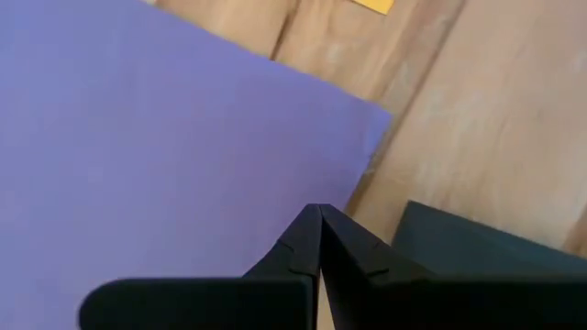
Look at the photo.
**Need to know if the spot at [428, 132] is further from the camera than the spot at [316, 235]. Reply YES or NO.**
YES

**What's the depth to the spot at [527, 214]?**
I'd say 11.3 cm.

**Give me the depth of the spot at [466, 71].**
It's roughly 12.2 cm from the lens.

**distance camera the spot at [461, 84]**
I'd estimate 12.2 cm.

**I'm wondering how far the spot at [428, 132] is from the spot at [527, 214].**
4.8 cm or so.

